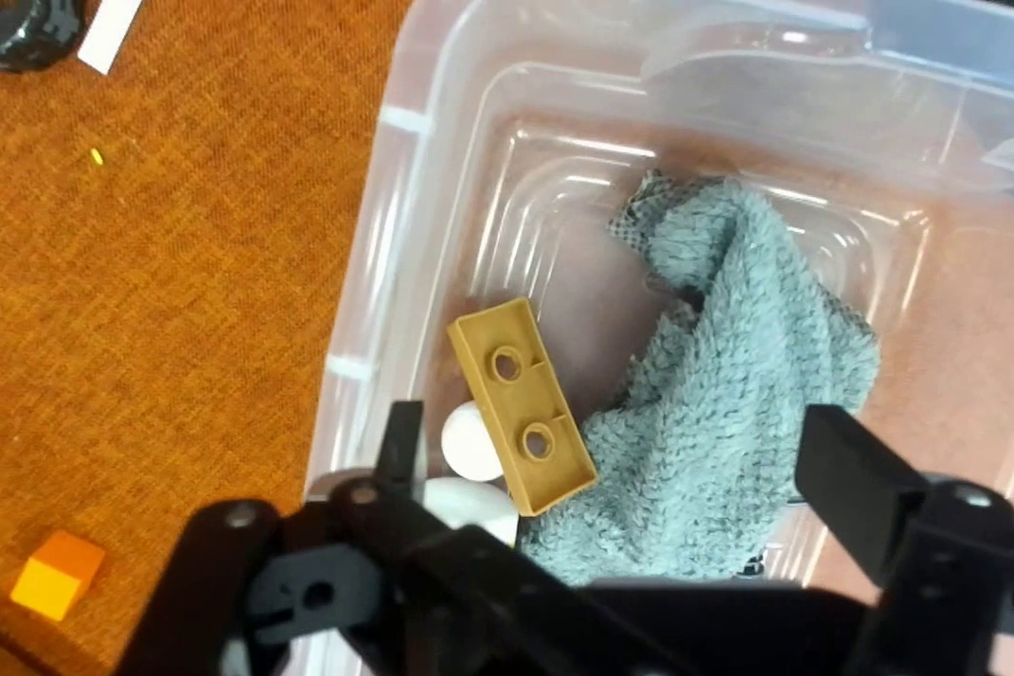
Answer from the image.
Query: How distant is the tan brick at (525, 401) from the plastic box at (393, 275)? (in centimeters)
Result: Around 12 cm
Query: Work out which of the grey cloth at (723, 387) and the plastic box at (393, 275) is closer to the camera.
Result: The plastic box
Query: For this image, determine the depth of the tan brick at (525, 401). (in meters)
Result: Around 0.30 m
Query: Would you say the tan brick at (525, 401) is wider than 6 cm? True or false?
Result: False
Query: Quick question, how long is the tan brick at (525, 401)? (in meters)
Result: Around 0.09 m
